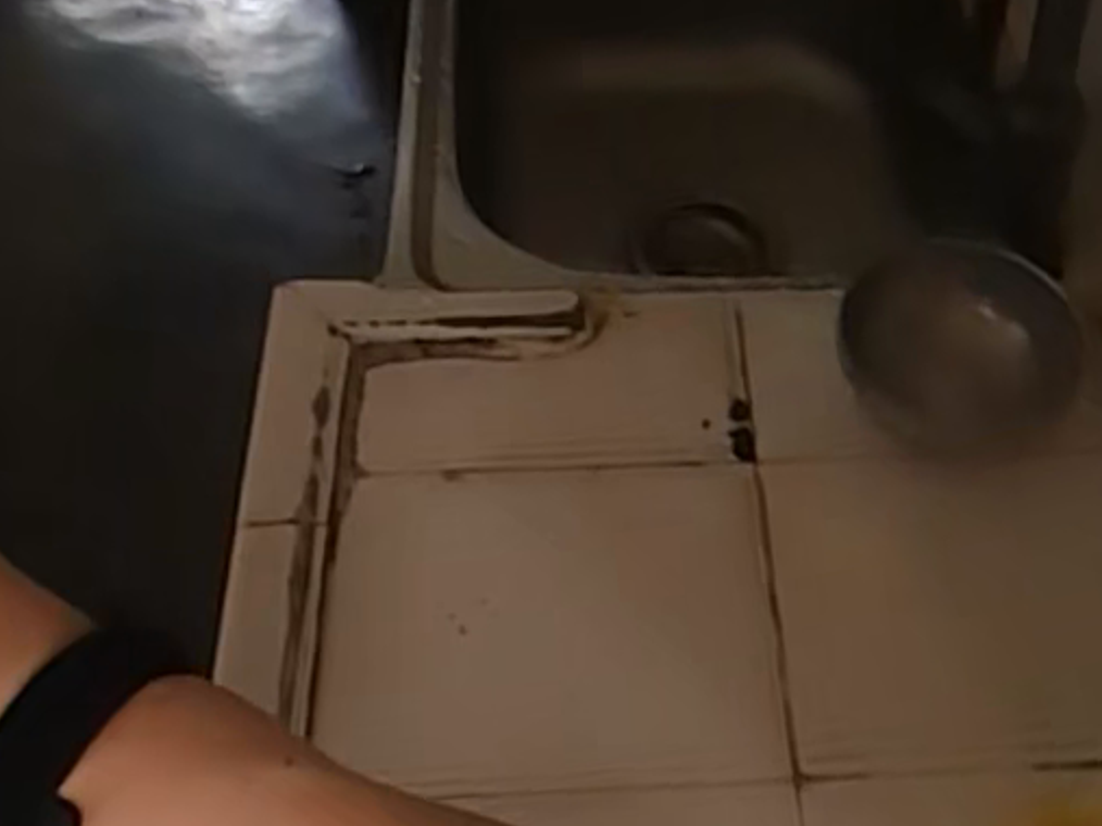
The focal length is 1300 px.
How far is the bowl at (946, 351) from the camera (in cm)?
60.3
